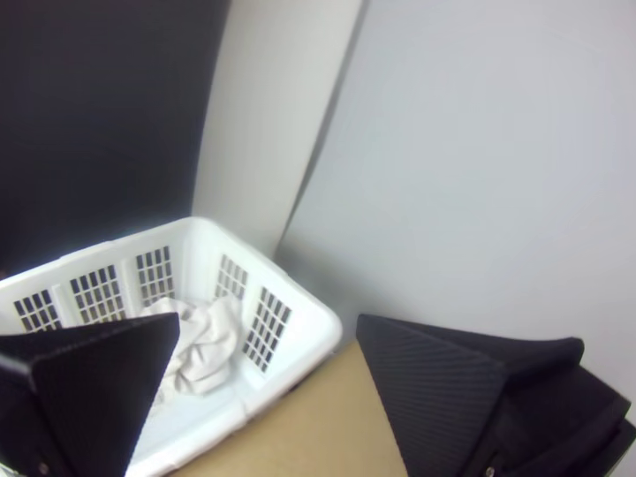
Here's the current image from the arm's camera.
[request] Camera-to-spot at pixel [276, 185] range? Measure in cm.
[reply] It's about 95.4 cm away.
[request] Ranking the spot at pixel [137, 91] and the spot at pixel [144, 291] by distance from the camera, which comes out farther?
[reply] The spot at pixel [137, 91] is further.
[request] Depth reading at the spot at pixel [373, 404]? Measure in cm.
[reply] Depth: 41.4 cm.
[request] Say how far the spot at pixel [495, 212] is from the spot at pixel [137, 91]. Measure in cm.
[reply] That's roughly 108.6 cm.
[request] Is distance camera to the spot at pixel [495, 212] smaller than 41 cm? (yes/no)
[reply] no
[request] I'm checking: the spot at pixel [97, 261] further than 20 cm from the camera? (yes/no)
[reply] yes
